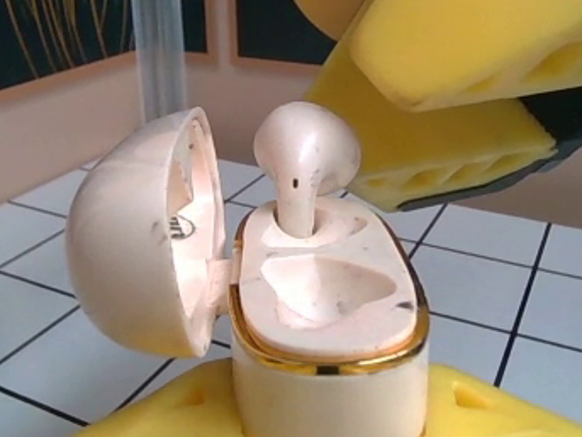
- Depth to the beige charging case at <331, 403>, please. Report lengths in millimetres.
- Its depth is about 67 millimetres.
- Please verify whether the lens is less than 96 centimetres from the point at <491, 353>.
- Yes
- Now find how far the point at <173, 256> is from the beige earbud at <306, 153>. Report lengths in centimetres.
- Just about 2.2 centimetres.
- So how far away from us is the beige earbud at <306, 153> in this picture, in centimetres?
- Roughly 8.8 centimetres.
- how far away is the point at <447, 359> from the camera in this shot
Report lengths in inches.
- Roughly 17.8 inches from the viewpoint.
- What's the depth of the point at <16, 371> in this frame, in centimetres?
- About 44.9 centimetres.
